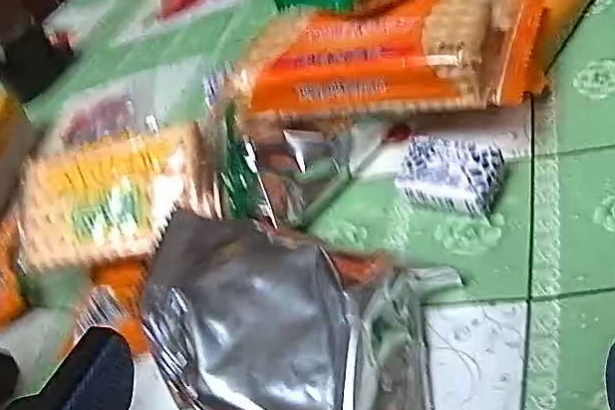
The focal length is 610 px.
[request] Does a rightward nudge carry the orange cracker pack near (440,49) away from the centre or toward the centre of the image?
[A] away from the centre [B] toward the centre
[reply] [A] away from the centre
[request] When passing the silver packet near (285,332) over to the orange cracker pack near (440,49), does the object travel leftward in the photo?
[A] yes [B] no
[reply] [B] no
